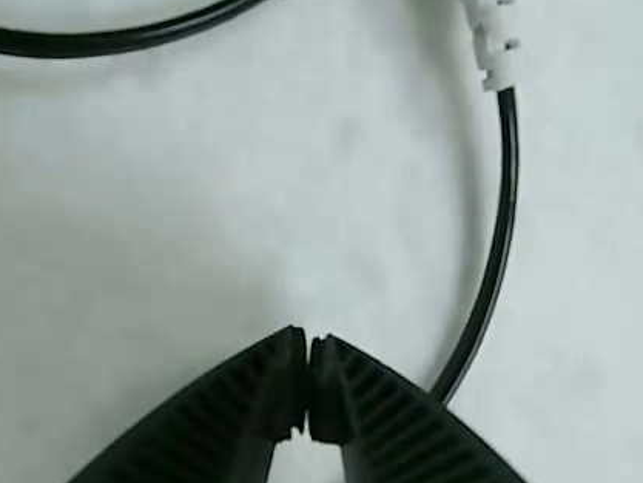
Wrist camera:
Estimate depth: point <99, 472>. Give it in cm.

About 9.1 centimetres.

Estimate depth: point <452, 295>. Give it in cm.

About 13.9 centimetres.

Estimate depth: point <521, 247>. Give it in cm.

About 14.1 centimetres.

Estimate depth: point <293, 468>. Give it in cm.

About 13.6 centimetres.

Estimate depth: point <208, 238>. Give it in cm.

About 13.1 centimetres.

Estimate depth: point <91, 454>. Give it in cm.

About 13.0 centimetres.

